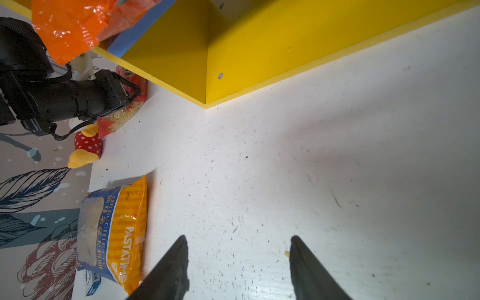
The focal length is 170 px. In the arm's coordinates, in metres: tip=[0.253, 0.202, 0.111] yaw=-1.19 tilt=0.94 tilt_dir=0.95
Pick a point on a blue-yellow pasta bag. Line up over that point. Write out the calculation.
Blue-yellow pasta bag: pixel (112, 219)
Spot straight below the gripper: (294, 223)
Error right in the image ≈ -0.321 m
Error up in the image ≈ -0.010 m, after correcting for the viewing angle (in raw pixels, the point is above the landing spot)
Image right, in the arm's axes = (cos(yaw), sin(yaw)) = (cos(-1.19), sin(-1.19)) = (0.372, -0.928)
Image up, in the arm's axes = (-sin(yaw), cos(yaw)) = (0.928, 0.372)
Move = error right × image right + error up × image up = -0.321 × (0.372, -0.928) + (-0.010) × (0.928, 0.372) = (-0.129, 0.294) m
New position = tip + move = (0.253, 0.202) + (-0.129, 0.294) = (0.124, 0.496) m
Length of the move = √((-0.129)² + 0.294²) = 0.321 m
Lined up before the move (within 0.02 m)? 0.321 ≥ 0.02, so no
